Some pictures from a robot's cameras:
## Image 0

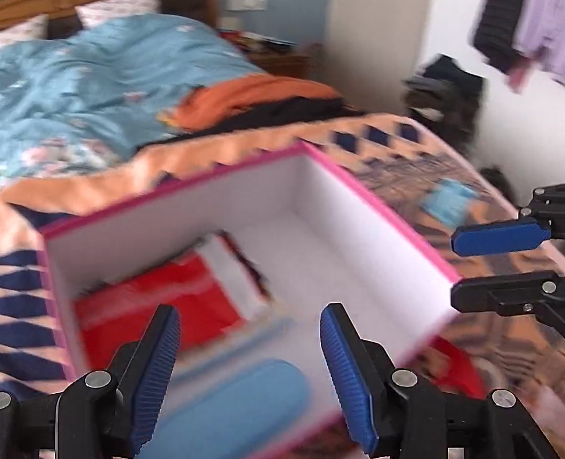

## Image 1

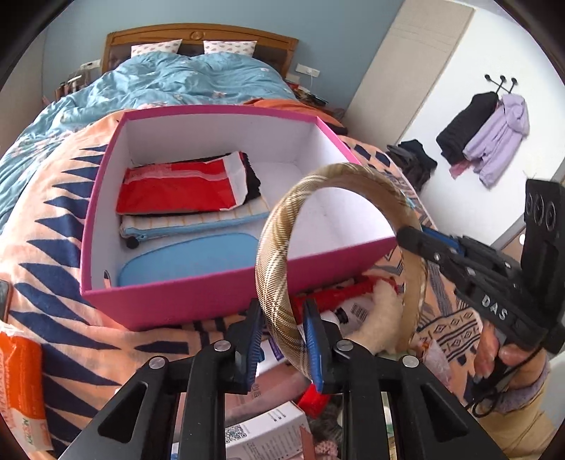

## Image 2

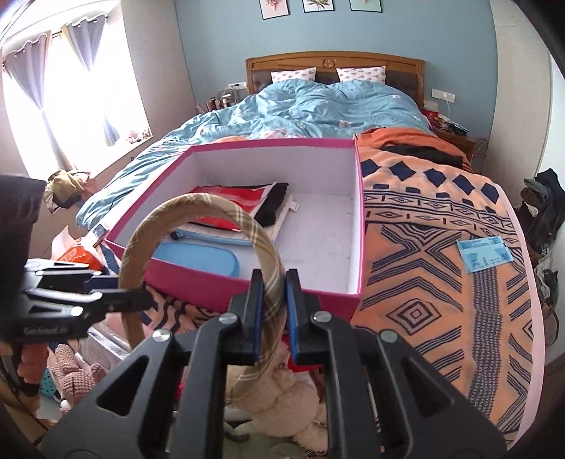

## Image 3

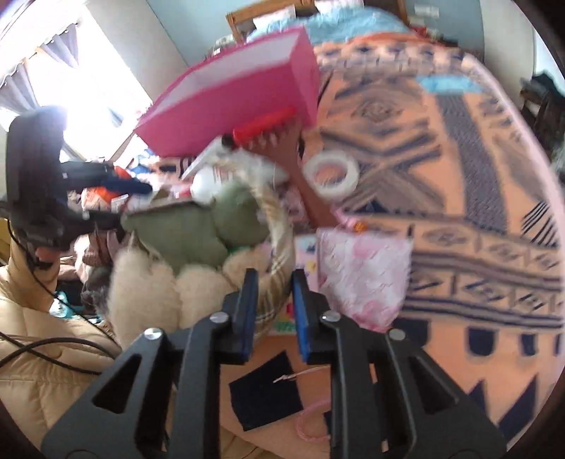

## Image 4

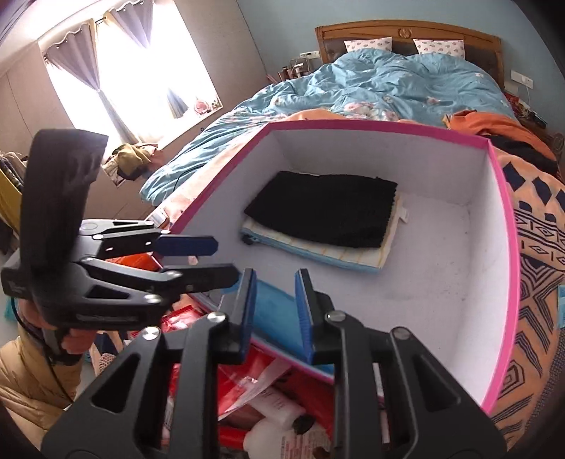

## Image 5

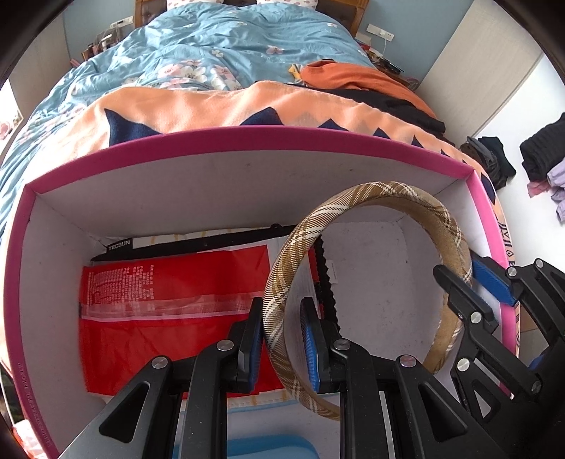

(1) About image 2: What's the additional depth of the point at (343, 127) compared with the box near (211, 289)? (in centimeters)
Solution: Close to 76.7 cm.
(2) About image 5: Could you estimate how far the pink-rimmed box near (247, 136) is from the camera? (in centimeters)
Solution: Around 7.8 cm.
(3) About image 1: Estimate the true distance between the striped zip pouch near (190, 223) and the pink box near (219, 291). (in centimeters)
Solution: Roughly 12.2 cm.
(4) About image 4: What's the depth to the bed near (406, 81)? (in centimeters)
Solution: The bed near (406, 81) sits about 74.6 cm away.
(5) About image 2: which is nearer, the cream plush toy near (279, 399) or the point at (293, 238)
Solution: Closer: the cream plush toy near (279, 399)
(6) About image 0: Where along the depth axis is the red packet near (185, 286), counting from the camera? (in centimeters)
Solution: Somewhere near 31.9 cm.
